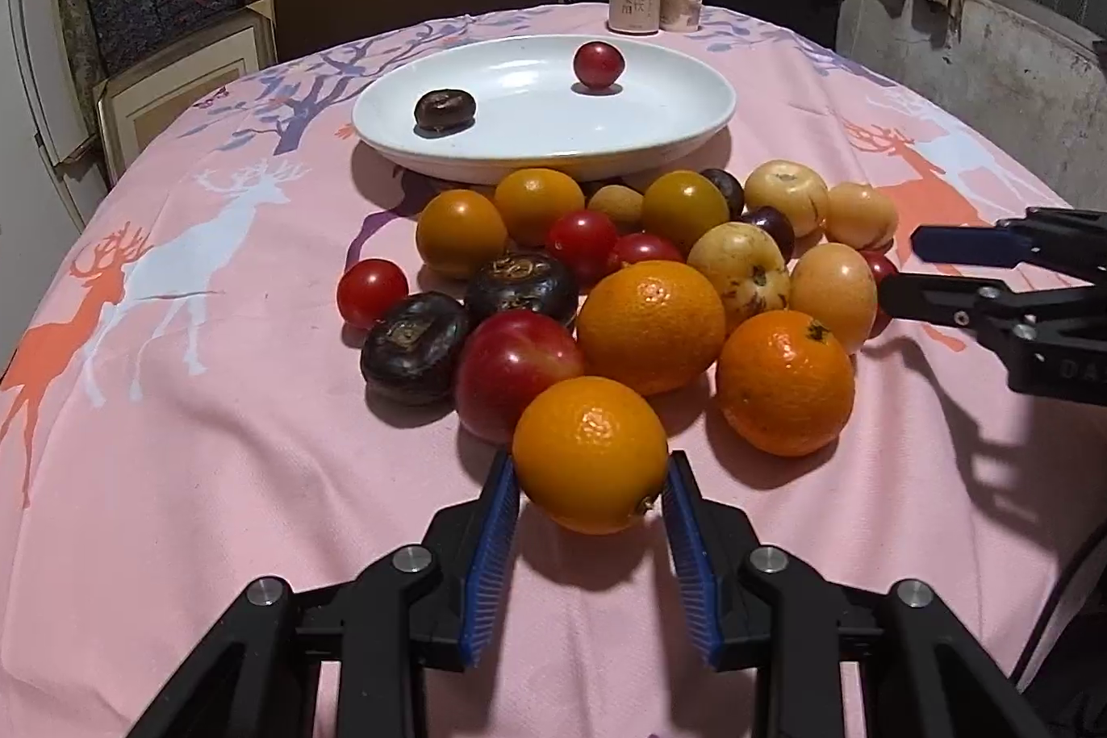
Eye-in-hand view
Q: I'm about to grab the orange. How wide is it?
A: 35 mm
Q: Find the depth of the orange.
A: 101 mm
